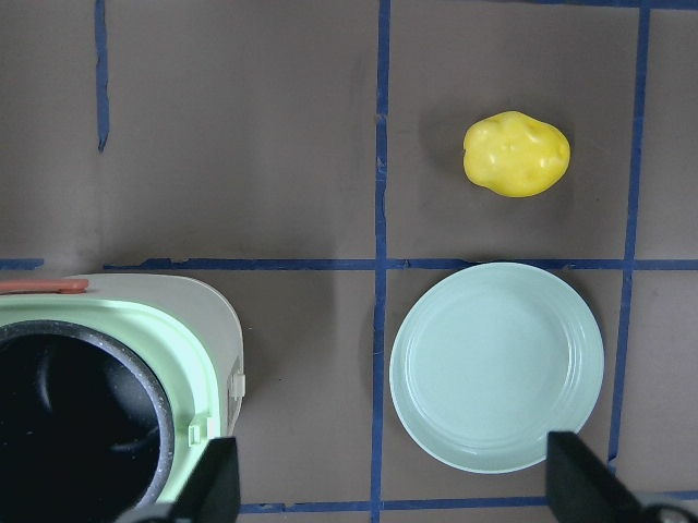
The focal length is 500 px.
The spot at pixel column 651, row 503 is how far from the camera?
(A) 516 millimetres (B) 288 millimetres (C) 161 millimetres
A
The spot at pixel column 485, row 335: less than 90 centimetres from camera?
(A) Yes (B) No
A
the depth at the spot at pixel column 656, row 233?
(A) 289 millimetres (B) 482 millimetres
B
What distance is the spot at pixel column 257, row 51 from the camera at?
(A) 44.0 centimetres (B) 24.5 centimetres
A
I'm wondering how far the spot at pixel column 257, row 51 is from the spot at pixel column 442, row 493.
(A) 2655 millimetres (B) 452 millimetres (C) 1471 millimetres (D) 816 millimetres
B
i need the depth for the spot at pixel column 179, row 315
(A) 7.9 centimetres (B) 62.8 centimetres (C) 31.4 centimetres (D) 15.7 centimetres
C
